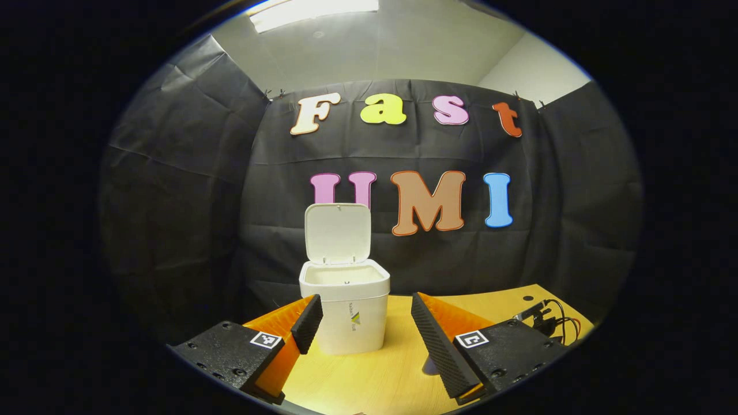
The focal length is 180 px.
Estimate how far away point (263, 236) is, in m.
0.811
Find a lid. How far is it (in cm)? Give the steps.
Location: (337, 221)
Edges: (305, 233), (371, 233)
Span in the image = 371 - 305 = 66 px
True span ≈ 18.9 cm
Depth = focal length * true span / span in the image = 180 * 18.9 / 66 = 51.5 cm
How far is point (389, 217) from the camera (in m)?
0.772
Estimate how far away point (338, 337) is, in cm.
32.8
